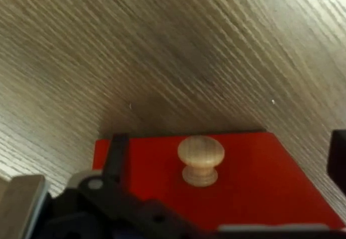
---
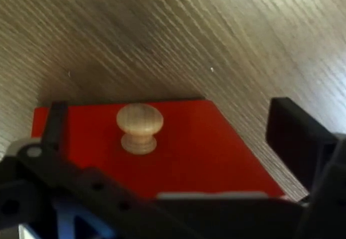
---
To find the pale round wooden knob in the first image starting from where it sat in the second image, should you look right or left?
right
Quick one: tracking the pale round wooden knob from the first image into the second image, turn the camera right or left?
left
